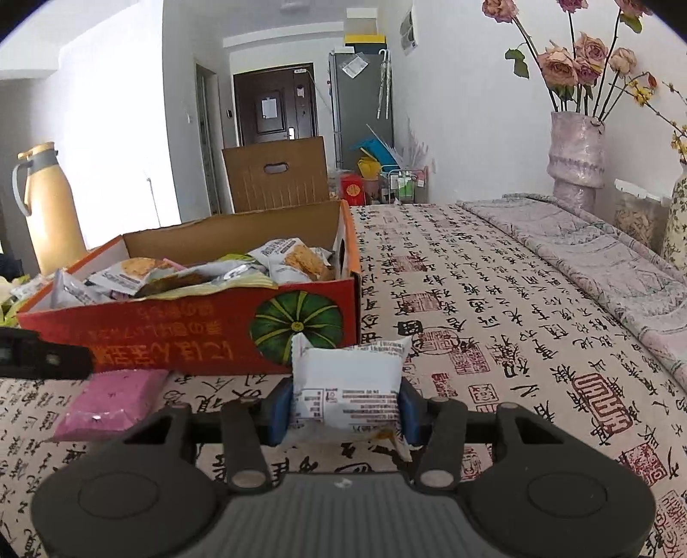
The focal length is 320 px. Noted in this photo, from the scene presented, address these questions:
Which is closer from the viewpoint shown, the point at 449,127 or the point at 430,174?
the point at 449,127

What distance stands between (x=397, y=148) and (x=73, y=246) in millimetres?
2671

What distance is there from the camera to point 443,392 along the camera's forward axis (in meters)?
0.191

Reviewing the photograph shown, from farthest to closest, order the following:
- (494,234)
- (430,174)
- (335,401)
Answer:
(430,174), (494,234), (335,401)

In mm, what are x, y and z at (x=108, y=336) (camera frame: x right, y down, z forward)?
(-176, 20, 191)

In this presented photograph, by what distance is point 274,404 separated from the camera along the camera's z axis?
9.8cm

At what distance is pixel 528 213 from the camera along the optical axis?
536mm

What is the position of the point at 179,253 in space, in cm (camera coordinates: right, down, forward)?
(-22.6, -7.8, 39.1)

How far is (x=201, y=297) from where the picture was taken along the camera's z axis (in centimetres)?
17.7

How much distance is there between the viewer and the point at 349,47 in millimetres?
2243

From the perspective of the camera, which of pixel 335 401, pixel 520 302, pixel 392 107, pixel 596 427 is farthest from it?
pixel 392 107

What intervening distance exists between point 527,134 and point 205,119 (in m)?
3.581

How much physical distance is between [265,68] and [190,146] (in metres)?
2.069

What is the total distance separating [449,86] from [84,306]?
1.708 m

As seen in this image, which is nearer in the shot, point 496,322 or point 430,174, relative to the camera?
point 496,322

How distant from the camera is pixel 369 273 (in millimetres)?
351

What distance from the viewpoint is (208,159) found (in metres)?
3.169

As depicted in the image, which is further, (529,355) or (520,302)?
(520,302)

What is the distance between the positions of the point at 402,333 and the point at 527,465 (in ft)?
0.645

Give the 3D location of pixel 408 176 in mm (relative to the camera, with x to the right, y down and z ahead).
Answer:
(391, -818, 1813)

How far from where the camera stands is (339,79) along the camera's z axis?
7.801 ft

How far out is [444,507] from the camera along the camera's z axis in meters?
0.047

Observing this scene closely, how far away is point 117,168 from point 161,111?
2.170 feet
